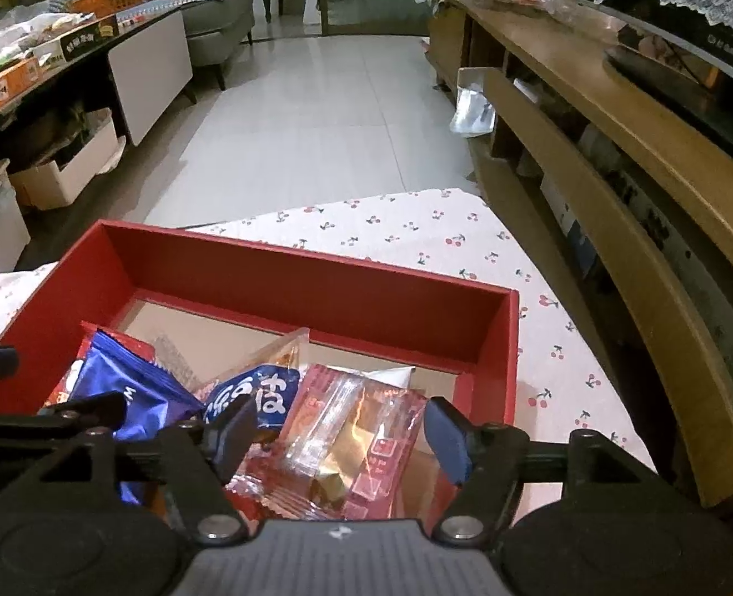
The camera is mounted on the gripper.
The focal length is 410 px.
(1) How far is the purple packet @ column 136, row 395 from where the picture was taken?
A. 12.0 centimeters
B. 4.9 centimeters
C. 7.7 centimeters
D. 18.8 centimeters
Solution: D. 18.8 centimeters
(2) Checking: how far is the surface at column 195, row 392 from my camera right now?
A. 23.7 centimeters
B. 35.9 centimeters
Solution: A. 23.7 centimeters
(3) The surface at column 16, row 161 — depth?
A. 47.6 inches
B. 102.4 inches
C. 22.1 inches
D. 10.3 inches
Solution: C. 22.1 inches
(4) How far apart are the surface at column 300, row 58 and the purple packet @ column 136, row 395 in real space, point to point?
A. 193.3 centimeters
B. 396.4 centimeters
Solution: A. 193.3 centimeters
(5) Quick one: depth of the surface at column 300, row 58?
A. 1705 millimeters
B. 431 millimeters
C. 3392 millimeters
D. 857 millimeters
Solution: A. 1705 millimeters
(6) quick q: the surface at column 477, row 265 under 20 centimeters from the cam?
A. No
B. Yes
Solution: A. No
